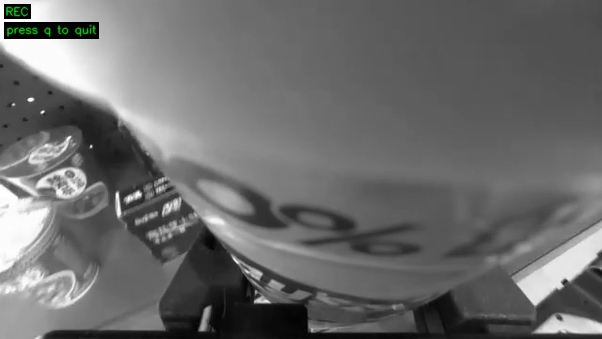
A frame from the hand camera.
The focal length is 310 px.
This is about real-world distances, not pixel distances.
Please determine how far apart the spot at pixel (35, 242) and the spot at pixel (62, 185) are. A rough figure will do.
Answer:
11cm.
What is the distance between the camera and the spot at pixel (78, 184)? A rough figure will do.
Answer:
38cm.
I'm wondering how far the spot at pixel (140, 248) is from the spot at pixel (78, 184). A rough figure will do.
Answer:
11cm.
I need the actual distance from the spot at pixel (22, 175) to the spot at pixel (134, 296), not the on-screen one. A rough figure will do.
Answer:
18cm.
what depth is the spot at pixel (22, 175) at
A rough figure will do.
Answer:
34cm.
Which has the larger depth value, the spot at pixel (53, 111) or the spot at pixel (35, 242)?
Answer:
The spot at pixel (53, 111).
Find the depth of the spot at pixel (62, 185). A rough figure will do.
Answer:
37cm.
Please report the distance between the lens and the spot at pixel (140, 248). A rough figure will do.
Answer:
38cm.
